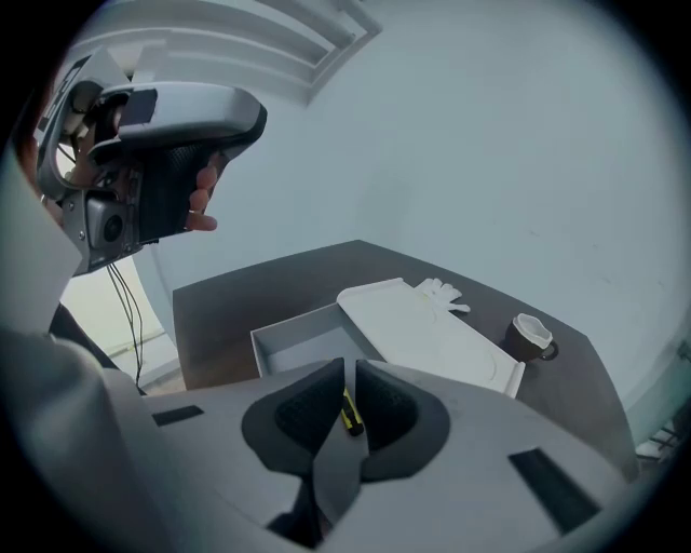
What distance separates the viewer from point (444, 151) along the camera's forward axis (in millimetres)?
519

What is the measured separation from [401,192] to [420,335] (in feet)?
2.277

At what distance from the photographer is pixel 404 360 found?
0.541ft

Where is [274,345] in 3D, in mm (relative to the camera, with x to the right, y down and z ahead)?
(-109, 101, 223)

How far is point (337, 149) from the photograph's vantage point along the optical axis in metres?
0.753

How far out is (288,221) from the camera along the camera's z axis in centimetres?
60.4

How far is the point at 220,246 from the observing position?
0.416 m

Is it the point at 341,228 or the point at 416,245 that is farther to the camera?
the point at 341,228

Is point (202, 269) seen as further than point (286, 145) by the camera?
No

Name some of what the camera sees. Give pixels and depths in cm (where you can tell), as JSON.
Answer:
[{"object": "open box", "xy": [284, 333], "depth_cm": 22.2}, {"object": "utility knife", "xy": [351, 416]}]

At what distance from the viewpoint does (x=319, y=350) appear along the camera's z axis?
243mm

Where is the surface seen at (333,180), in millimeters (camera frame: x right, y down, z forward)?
(-76, -496, 768)

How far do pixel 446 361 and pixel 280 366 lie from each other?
0.222 meters

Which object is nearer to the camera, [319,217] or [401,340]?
[401,340]

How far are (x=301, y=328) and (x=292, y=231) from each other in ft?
1.637

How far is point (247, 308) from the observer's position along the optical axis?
0.316 m

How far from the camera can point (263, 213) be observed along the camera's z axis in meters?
0.520

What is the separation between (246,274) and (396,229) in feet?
2.163
